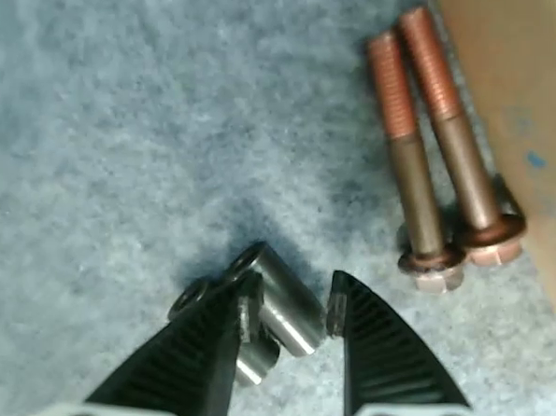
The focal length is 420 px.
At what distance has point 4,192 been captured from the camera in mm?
129

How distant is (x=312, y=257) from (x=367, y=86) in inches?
2.17

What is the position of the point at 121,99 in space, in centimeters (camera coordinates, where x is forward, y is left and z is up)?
(11.9, 4.3, 3.0)

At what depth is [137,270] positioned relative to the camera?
137 mm

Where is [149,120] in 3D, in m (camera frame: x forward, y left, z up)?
(0.121, 0.036, 0.025)

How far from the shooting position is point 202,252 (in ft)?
0.442

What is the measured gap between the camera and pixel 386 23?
0.112 m

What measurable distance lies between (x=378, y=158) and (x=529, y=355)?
0.092 meters

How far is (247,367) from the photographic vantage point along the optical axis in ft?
0.427

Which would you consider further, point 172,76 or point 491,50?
point 172,76

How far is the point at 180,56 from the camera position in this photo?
4.54 inches

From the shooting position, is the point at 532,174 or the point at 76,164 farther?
the point at 76,164

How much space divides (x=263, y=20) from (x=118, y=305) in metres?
0.100

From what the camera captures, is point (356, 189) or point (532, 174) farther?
point (356, 189)

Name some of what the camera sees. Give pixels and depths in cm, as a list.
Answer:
- grey tabletop [93, 121]: 12.1 cm
- steel sleeve [284, 303]: 12.8 cm

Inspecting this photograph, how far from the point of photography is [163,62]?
11.6 cm

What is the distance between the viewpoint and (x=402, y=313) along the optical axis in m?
0.142

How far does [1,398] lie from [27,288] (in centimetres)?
5.0
